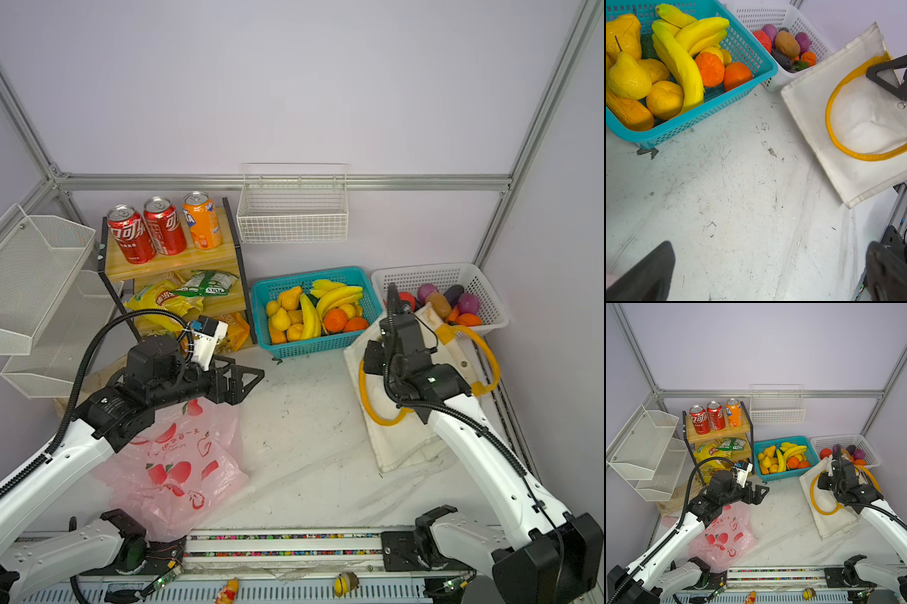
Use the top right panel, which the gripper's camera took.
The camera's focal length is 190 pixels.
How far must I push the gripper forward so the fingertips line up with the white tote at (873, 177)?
Approx. 10.9 in.
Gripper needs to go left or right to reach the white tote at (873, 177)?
Easy: right.
